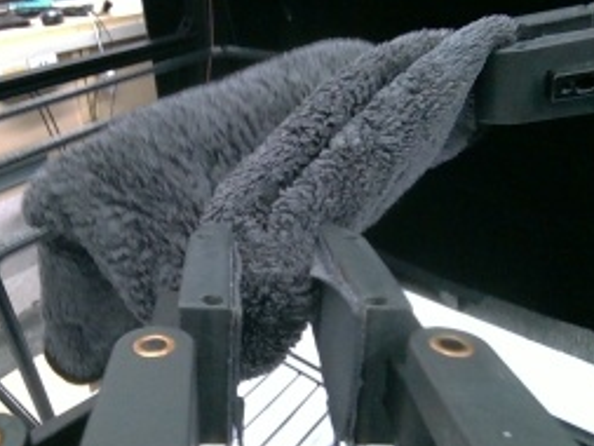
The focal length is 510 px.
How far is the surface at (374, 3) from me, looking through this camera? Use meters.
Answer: 1.151 m
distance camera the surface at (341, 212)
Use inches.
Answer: 4.8 in
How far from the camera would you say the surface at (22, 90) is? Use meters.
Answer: 0.957 m
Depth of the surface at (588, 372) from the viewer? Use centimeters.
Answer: 44.5 cm
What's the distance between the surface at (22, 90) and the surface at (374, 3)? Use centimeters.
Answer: 76.6 cm
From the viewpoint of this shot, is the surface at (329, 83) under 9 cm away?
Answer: no
